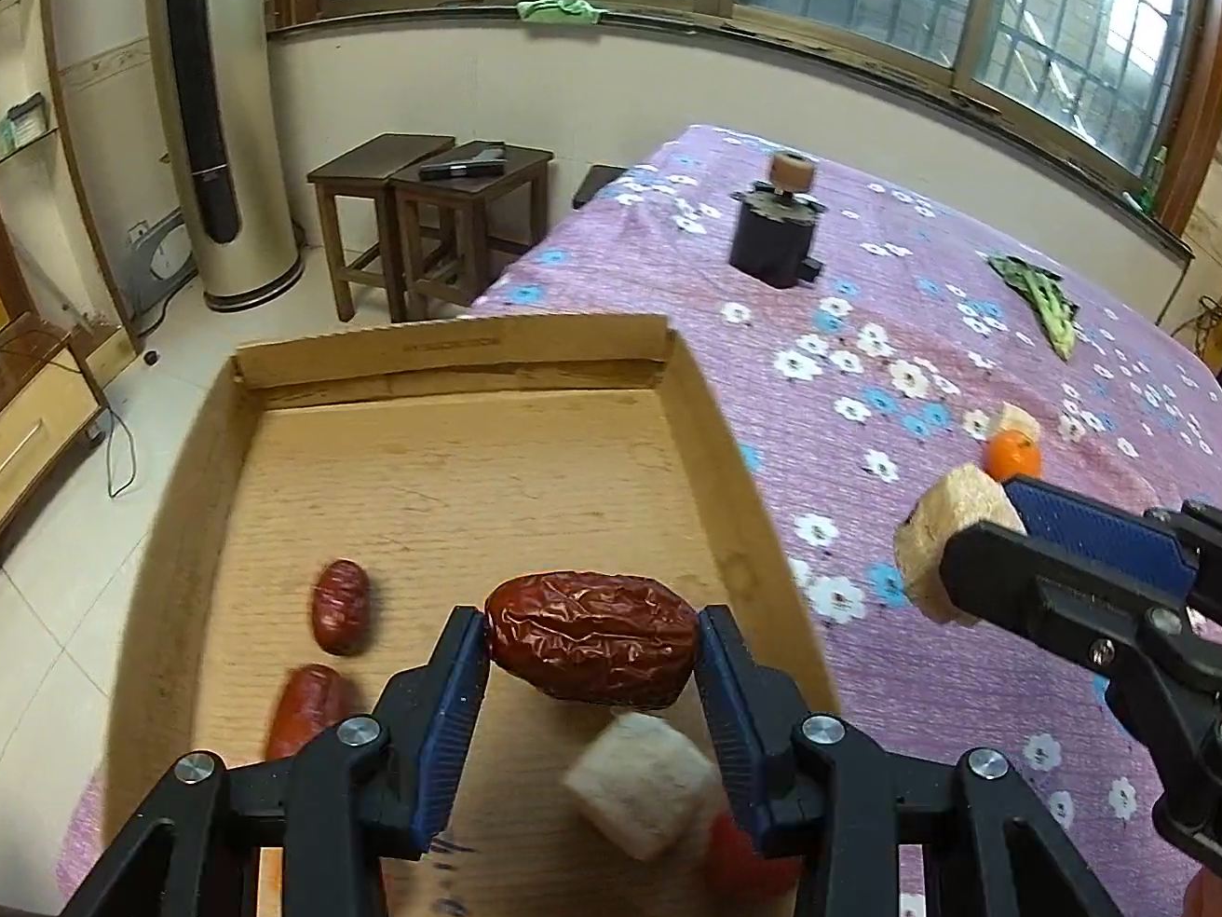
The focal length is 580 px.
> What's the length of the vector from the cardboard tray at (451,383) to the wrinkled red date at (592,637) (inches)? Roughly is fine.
7
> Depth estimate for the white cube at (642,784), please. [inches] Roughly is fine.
5
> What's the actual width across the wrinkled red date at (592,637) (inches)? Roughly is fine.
1
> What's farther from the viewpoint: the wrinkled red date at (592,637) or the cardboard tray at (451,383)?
cardboard tray
